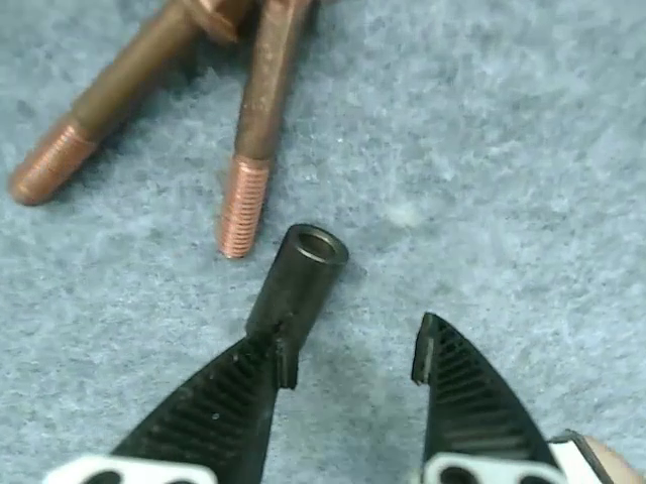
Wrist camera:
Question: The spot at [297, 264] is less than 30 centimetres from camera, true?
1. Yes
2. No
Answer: 1. Yes

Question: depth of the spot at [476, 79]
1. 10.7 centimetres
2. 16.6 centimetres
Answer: 1. 10.7 centimetres

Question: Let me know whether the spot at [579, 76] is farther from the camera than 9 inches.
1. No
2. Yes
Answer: 1. No

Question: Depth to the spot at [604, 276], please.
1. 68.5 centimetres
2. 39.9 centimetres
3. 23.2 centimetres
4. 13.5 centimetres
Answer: 4. 13.5 centimetres

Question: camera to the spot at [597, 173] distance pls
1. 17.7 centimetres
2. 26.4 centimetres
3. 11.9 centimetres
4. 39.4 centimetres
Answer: 3. 11.9 centimetres

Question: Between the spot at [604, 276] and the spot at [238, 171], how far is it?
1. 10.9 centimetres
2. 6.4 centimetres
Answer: 1. 10.9 centimetres

